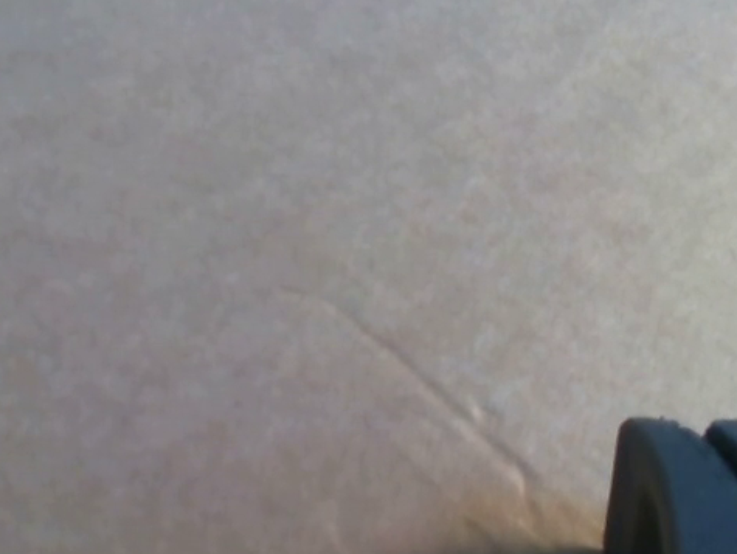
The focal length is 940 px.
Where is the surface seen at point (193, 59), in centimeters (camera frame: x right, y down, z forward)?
(-3.3, -4.1, 17.8)

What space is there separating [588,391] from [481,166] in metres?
0.048

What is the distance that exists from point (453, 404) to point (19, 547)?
0.064 m

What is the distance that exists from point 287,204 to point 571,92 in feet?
0.218

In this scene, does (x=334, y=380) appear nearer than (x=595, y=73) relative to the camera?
Yes

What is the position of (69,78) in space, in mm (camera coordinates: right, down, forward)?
(-54, -36, 169)

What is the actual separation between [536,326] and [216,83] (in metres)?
0.074

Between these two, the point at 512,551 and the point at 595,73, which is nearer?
the point at 512,551

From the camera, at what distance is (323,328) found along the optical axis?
147 mm

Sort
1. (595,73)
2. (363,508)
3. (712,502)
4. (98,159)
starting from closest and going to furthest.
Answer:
(712,502) < (363,508) < (98,159) < (595,73)

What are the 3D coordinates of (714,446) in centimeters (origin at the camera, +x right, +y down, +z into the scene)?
(4.0, 2.0, 11.1)

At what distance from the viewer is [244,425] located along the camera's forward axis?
135 mm

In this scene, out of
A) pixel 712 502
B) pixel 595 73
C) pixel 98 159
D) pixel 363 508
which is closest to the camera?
pixel 712 502

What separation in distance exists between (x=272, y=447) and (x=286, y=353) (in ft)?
0.053

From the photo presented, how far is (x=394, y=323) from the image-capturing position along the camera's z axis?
0.494ft

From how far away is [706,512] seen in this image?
0.093m

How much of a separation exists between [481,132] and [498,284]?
3.6cm

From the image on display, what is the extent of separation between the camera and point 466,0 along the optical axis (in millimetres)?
202

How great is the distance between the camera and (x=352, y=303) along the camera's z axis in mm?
151

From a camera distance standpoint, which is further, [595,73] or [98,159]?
[595,73]

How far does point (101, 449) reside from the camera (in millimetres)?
129

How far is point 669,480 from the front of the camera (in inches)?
3.92

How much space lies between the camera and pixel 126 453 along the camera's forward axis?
0.424 ft
